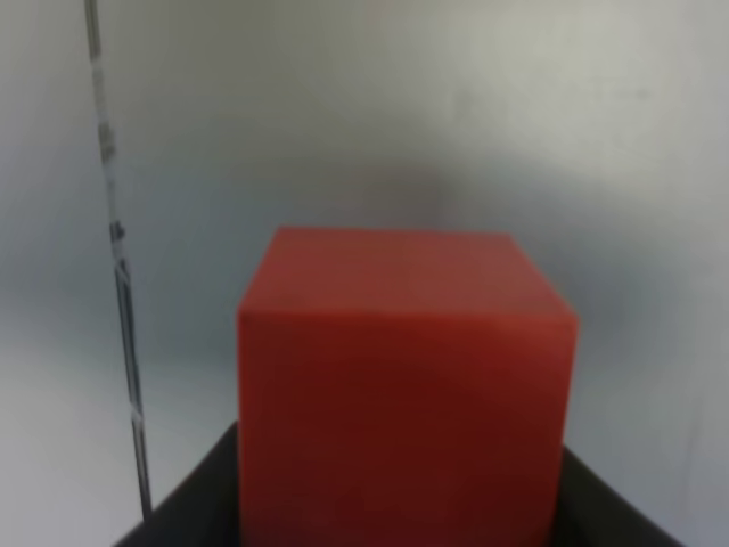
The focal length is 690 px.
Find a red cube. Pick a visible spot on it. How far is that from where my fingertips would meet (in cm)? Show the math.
Where the fingertips would meet: pixel (389, 446), depth ~ 12.4 cm
Red cube: pixel (406, 356), depth ~ 8.0 cm
Forward = object depth - fingertip depth = 8.0 - 12.4 = -4.4 cm
Right of the fingertips ~ 0.1 cm
Down from the fingertips ~ -2.1 cm
Distance = sqrt(forward**2 + right**2 + down**2) = sqrt((-4.4)**2 + 0.1**2 + (-2.1)**2) = 4.9 cm
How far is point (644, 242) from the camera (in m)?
0.147
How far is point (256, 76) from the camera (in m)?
0.135
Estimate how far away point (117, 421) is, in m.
0.165
